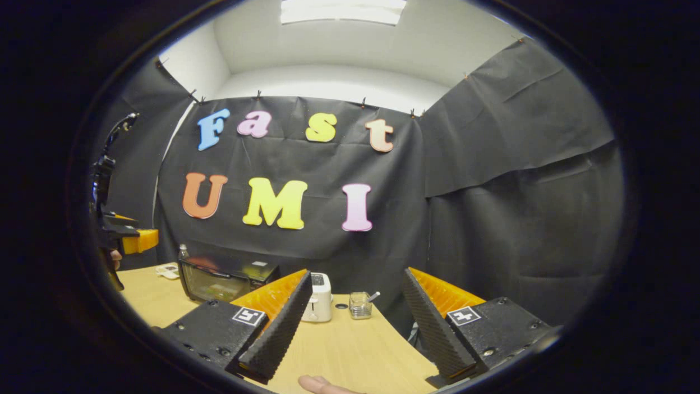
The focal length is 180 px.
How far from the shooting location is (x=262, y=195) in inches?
36.85

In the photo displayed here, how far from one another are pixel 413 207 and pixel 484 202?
0.479 meters

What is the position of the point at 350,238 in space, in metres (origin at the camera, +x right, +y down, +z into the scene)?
(0.002, 0.260, 0.980)

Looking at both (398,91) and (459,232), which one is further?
(398,91)

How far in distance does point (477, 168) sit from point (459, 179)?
0.433 ft

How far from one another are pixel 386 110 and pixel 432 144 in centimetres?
47.7

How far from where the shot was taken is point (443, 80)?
1.790m

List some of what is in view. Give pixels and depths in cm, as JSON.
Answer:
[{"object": "oven", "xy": [225, 279], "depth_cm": 44.2}]

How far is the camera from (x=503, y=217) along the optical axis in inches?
21.25

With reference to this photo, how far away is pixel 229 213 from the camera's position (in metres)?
0.847

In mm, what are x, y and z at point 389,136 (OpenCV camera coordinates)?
(273, -476, 1170)

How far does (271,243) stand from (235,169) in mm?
534

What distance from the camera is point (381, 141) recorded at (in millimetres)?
1145

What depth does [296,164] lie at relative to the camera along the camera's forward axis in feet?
3.364

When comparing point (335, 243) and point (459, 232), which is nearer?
point (459, 232)

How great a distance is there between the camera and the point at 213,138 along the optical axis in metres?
0.866

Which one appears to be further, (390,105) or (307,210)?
(390,105)

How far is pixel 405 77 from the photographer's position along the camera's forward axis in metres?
1.800
